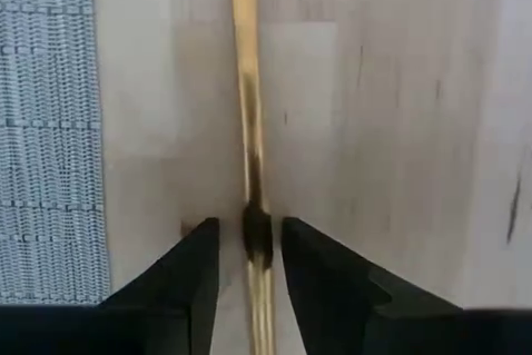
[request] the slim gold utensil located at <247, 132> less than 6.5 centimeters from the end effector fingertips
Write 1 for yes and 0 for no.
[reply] 1
